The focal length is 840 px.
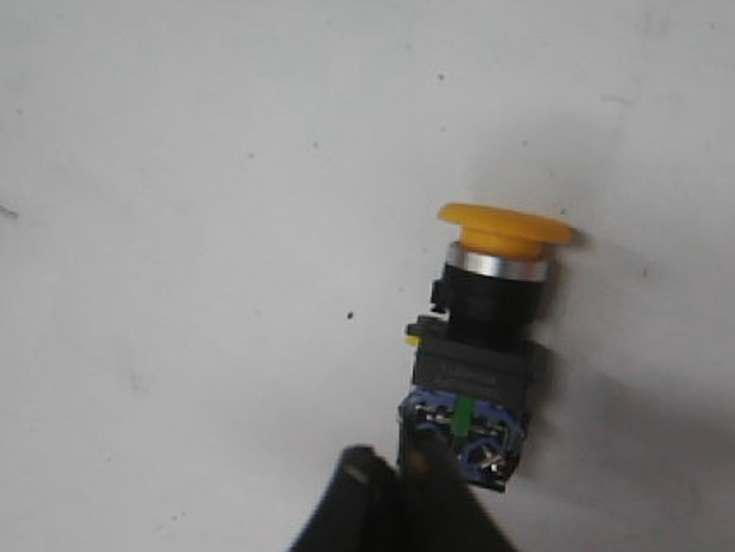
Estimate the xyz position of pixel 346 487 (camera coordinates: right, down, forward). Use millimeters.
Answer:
(-2, 25, 99)

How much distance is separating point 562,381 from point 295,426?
0.088 metres

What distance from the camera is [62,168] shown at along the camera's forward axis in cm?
29.3

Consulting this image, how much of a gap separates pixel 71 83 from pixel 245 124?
0.064 metres

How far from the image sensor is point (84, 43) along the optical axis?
0.289 metres

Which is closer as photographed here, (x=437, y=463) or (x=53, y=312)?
(x=437, y=463)

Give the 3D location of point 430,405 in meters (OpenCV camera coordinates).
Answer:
(0.018, 0.037, 0.240)

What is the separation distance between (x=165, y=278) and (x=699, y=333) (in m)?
0.172

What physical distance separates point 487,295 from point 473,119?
2.41 inches

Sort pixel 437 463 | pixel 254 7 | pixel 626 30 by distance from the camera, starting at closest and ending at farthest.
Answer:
pixel 437 463 → pixel 626 30 → pixel 254 7

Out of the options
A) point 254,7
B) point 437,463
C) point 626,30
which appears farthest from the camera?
point 254,7

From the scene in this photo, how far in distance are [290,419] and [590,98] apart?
0.456ft

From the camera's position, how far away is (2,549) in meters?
0.303

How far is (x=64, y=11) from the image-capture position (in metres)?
0.290

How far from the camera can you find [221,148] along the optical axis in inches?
11.03

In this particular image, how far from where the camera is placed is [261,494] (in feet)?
0.924

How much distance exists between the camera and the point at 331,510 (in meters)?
0.094

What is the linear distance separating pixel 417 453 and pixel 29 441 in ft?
0.755

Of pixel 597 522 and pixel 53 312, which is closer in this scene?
pixel 597 522

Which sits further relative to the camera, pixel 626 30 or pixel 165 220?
pixel 165 220

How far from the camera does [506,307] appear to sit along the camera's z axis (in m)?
0.234

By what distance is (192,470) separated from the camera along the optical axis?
28.7 cm

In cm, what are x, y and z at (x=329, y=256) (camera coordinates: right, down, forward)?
(-1.2, -0.6, 27.4)
